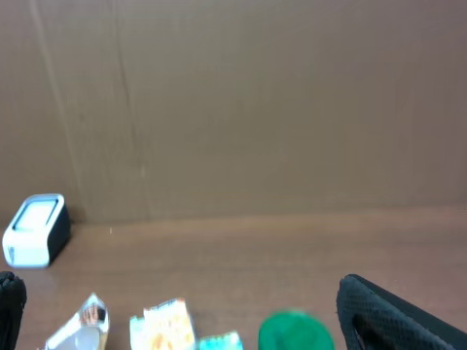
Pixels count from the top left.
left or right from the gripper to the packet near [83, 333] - left
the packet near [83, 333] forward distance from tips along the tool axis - 16cm
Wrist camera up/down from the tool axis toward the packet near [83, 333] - down
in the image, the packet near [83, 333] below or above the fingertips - below
